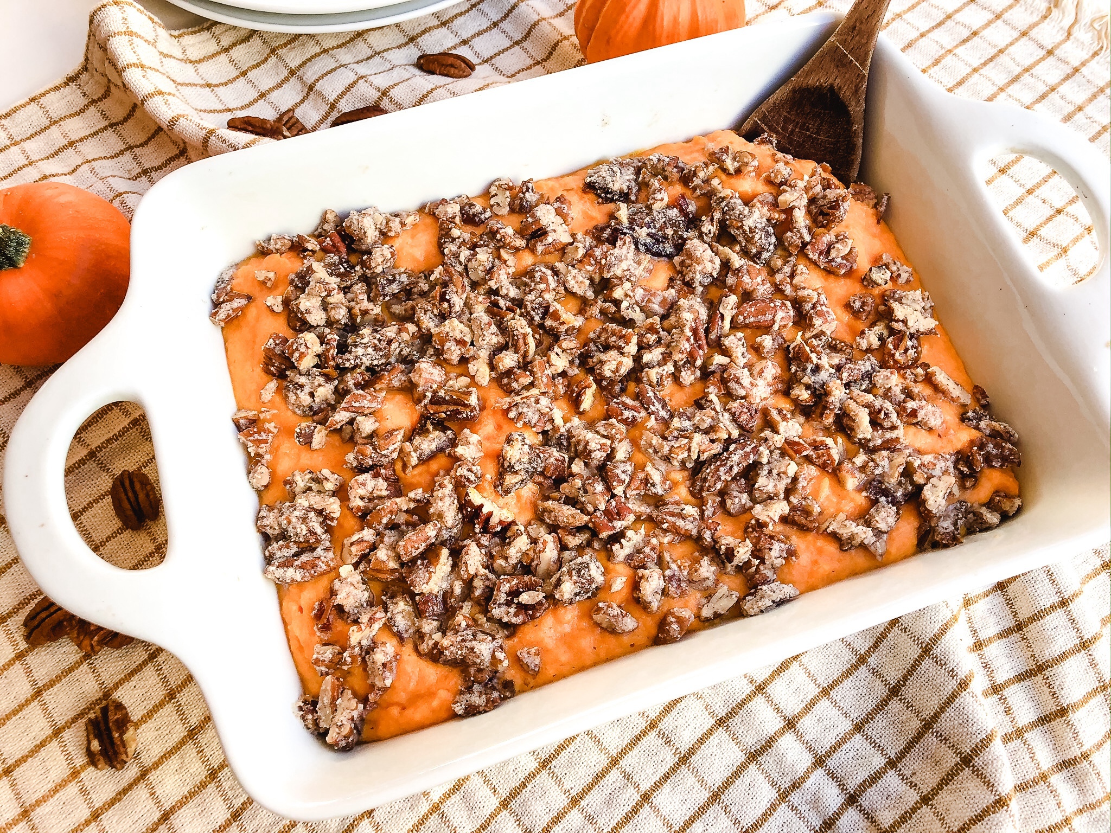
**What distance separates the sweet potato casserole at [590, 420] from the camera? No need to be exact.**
14 in.

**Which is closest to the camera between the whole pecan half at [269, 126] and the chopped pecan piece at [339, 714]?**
The chopped pecan piece.

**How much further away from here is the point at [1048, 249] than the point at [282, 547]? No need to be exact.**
4 in.

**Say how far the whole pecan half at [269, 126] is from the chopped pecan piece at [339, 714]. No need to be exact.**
10 in.

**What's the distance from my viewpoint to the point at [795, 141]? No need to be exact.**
16 in.

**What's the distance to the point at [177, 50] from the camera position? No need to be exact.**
18 in.

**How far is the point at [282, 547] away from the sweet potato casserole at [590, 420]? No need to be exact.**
4 in.

